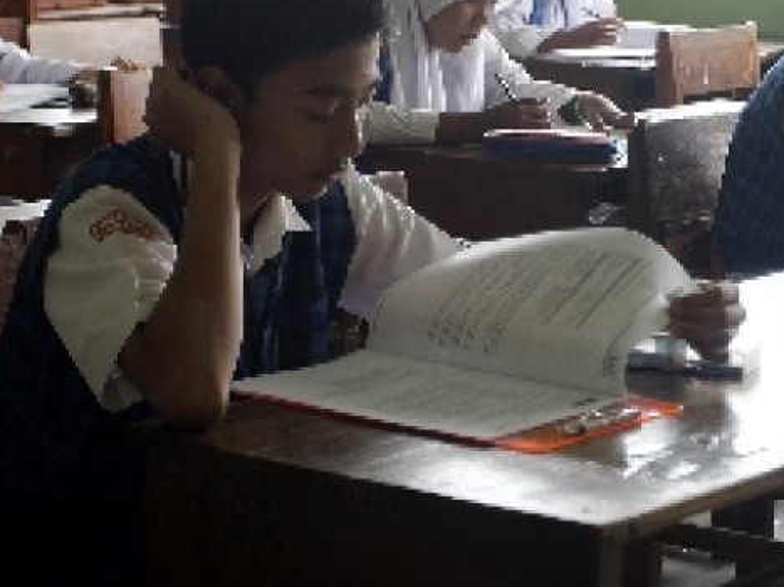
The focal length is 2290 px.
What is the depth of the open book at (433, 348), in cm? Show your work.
Opposite edges: (232, 394), (687, 274)
Physical size ~ 36.3 cm
Apparent size = sqrt((687 - 232)**2 + (394 - 274)**2) = 471 px
Depth = focal length * physical size / apparent size = 2290 * 36.3 / 471 = 176.5 cm
